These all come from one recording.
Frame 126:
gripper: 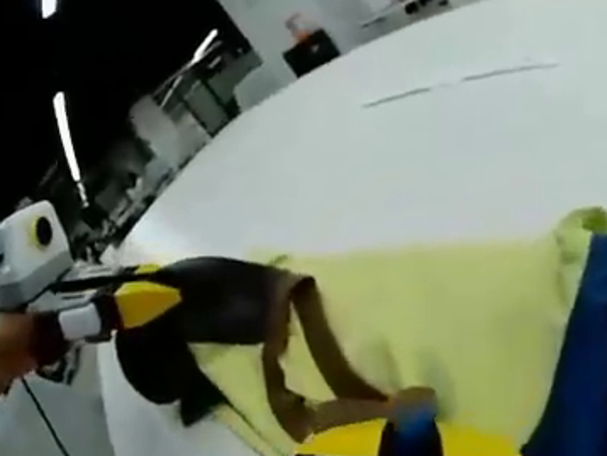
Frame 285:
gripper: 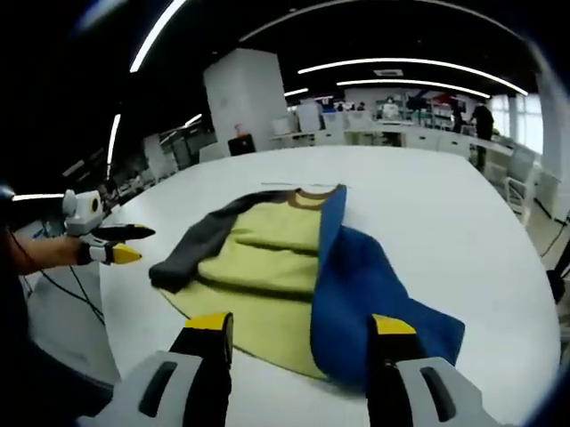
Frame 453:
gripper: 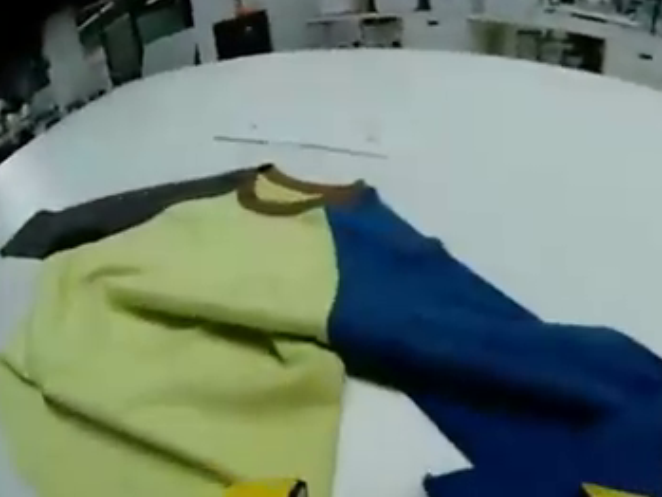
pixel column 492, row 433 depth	157 mm
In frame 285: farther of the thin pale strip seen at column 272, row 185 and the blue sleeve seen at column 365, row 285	the thin pale strip
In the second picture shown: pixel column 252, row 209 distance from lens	400 mm
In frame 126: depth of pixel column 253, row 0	2757 mm
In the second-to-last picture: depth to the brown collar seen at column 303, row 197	414 mm
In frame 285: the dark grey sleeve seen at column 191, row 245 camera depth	288 mm
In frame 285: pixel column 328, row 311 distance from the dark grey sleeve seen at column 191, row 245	255 mm
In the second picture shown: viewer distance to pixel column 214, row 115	2736 mm
